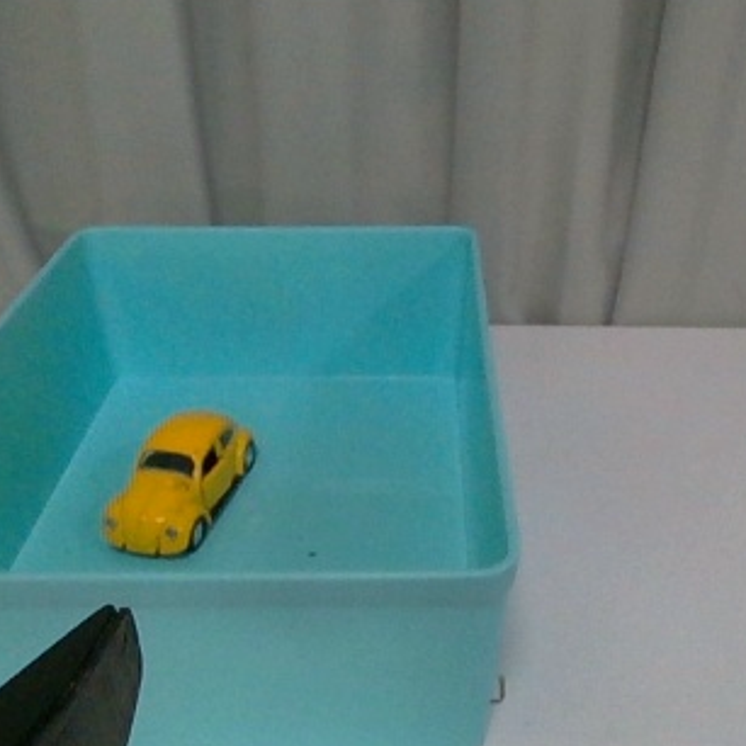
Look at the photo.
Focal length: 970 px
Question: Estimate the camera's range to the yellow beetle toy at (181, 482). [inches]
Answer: 18.2 in.

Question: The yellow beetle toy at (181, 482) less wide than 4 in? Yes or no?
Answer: Yes.

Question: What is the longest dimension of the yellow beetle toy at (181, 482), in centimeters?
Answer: 8.3 cm.

